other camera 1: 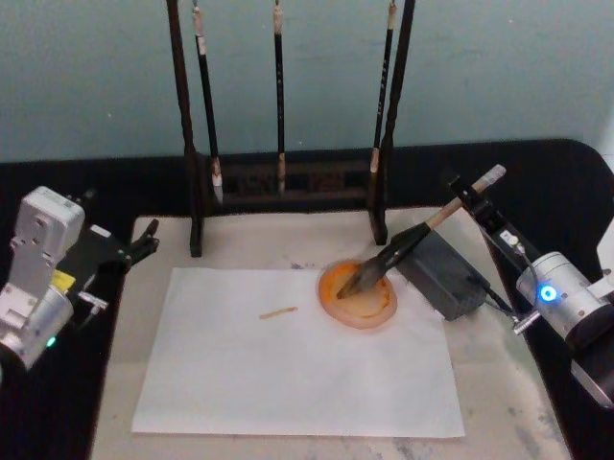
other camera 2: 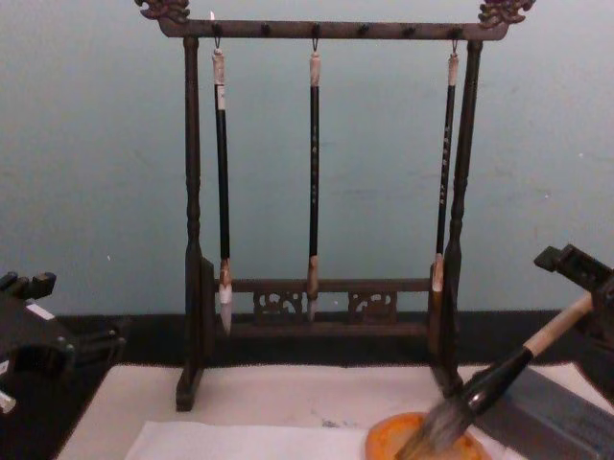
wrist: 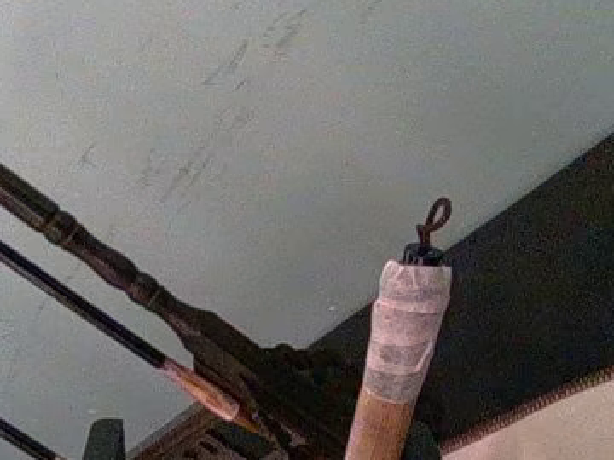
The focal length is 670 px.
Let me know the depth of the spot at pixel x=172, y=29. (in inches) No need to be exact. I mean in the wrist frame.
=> 15
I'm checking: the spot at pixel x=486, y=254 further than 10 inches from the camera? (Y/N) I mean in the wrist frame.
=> Y
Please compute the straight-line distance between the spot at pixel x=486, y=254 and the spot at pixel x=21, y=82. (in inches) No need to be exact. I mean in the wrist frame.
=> 12
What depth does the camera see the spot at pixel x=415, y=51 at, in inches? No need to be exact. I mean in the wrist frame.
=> 15
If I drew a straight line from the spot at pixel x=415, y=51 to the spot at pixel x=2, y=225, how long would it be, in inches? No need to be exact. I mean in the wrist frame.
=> 13
